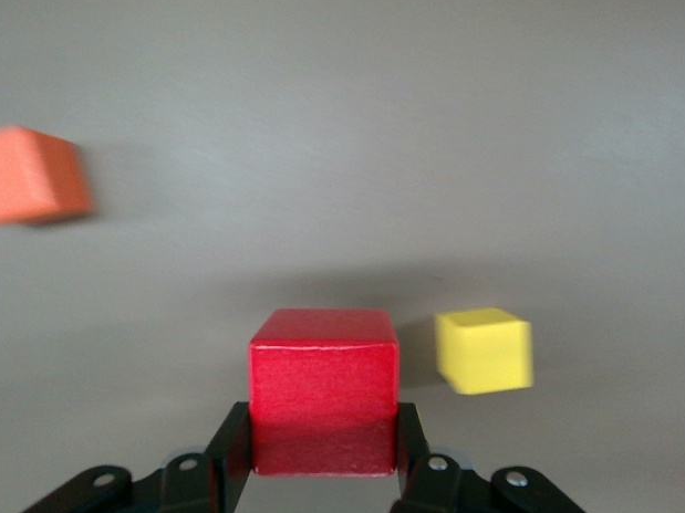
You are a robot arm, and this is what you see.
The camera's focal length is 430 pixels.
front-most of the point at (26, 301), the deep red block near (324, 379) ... deep red block near (324, 379)
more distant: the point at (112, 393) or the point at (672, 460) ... point at (672, 460)
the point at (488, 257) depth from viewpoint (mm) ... 330
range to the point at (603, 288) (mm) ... 342
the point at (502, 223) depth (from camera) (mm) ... 328
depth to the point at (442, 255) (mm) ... 327
